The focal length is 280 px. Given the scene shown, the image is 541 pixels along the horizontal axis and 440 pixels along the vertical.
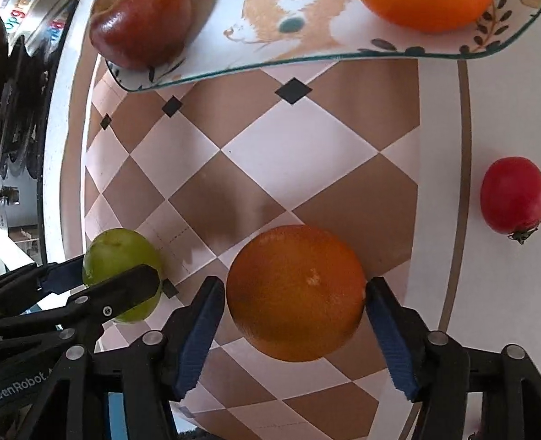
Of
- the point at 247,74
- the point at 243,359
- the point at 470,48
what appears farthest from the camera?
the point at 243,359

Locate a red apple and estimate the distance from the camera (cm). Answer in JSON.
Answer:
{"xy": [139, 19], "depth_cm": 10.6}

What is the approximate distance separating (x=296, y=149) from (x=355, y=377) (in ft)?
0.408

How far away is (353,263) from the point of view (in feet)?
0.347

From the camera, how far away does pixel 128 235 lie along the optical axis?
15.1cm

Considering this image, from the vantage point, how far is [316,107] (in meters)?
0.126

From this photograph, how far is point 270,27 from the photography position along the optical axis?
0.122 m

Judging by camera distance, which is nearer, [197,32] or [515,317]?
[515,317]

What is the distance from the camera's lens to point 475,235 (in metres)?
0.101

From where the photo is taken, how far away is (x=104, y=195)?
204mm

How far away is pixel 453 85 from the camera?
3.81 inches

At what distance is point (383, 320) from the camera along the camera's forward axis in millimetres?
90

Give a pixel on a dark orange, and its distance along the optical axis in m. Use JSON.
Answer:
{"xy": [296, 291], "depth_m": 0.096}

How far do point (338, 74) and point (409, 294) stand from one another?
0.360ft

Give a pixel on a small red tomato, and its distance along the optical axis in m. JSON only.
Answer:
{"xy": [512, 195], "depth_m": 0.075}

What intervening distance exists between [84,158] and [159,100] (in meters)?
0.111

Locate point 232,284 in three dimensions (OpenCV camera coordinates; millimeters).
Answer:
(-15, 25, 109)

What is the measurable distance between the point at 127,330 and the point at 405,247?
228 mm

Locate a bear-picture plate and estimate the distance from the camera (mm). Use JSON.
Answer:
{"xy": [296, 30], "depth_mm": 116}

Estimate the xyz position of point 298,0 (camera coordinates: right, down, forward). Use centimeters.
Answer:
(1.2, -11.4, 11.4)

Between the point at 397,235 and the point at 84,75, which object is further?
the point at 84,75
